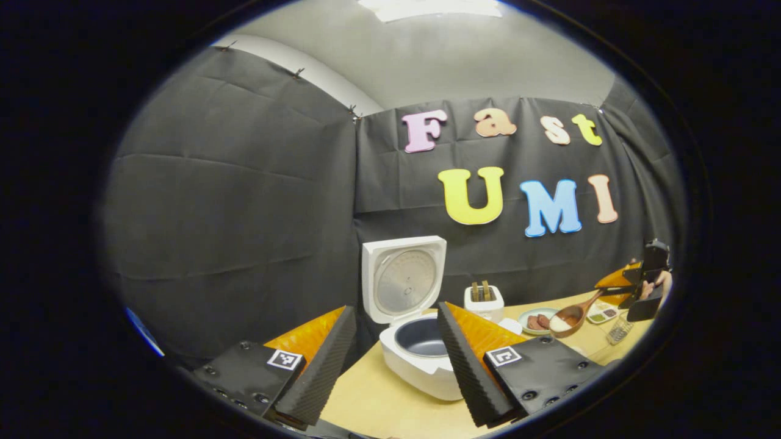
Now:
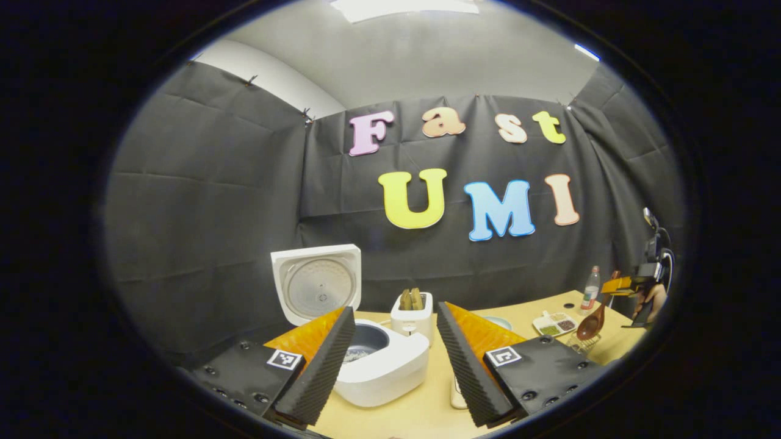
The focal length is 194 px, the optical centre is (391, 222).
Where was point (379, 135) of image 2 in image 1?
[434, 133]
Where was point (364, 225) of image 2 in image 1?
[423, 221]
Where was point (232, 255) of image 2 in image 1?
[287, 250]
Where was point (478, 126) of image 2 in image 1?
[526, 127]
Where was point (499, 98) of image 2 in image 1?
[540, 100]
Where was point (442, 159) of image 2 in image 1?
[497, 158]
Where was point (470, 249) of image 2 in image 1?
[525, 244]
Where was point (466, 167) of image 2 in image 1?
[520, 167]
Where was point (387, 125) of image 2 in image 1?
[441, 124]
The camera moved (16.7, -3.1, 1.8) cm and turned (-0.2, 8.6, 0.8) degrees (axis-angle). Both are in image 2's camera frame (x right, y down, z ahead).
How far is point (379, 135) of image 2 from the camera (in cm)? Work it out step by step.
Match in image 1: (434, 133)
Lens distortion: too large to triangulate
Estimated depth ≈ 106.2 cm
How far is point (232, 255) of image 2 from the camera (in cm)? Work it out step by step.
Match in image 1: (287, 250)
Lens distortion: too large to triangulate
Estimated depth ≈ 66.3 cm
